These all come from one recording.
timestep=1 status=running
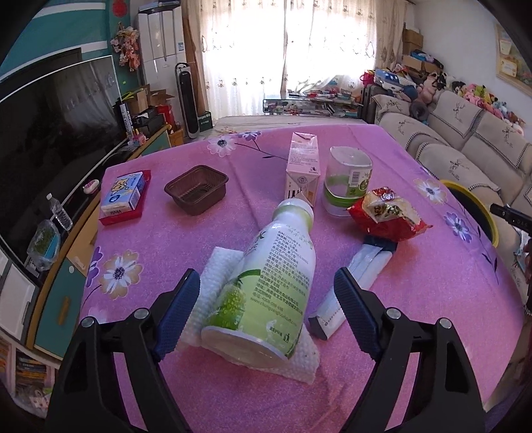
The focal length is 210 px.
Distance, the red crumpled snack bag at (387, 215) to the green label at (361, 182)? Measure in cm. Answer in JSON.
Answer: {"value_cm": 4.8}
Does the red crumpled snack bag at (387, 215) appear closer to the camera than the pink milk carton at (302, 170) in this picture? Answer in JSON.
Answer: {"value": true}
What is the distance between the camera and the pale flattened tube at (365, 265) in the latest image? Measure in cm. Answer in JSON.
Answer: {"value_cm": 15.9}
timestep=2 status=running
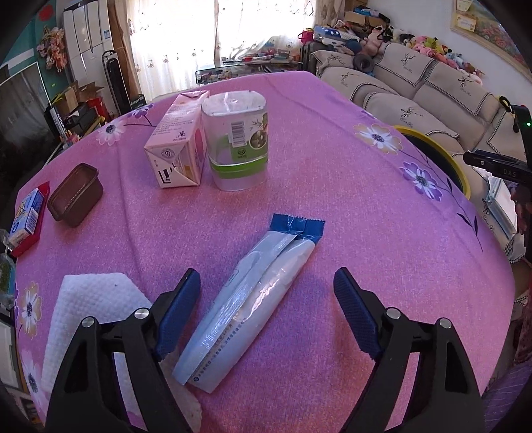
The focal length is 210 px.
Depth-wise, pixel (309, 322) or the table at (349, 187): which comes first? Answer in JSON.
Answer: {"value": "pixel (309, 322)"}
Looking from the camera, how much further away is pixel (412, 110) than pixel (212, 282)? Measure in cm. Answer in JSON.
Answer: {"value_cm": 82.1}
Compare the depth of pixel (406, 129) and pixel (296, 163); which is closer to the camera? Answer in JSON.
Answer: {"value": "pixel (296, 163)"}
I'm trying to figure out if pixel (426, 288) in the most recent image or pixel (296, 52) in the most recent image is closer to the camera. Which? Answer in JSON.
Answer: {"value": "pixel (426, 288) in the most recent image"}
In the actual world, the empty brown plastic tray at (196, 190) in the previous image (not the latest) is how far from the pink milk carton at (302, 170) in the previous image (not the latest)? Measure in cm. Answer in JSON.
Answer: {"value_cm": 15.3}
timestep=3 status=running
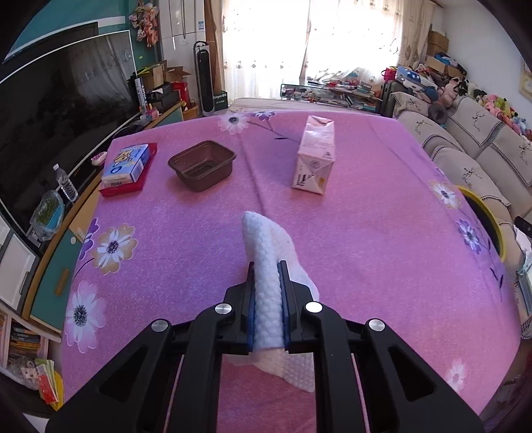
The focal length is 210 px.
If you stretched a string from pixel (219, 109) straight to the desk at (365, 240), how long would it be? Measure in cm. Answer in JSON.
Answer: {"value_cm": 248.6}
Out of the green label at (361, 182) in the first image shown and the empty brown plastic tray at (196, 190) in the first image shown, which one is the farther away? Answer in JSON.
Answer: {"value": "empty brown plastic tray"}
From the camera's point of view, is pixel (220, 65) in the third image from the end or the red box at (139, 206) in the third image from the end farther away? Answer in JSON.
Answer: {"value": "pixel (220, 65) in the third image from the end"}
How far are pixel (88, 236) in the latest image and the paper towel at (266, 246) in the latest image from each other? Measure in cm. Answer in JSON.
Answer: {"value_cm": 23.0}
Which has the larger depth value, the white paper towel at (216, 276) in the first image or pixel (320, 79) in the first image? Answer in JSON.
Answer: {"value": "pixel (320, 79) in the first image"}
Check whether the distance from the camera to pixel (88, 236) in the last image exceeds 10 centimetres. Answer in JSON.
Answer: {"value": true}
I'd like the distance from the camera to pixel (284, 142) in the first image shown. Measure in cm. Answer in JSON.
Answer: {"value_cm": 36.6}
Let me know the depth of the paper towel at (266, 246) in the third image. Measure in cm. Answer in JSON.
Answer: {"value_cm": 11.1}
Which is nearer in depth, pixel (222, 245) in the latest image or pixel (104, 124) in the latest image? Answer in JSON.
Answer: {"value": "pixel (222, 245) in the latest image"}
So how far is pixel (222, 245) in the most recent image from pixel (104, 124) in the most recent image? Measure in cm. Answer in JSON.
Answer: {"value_cm": 163.6}
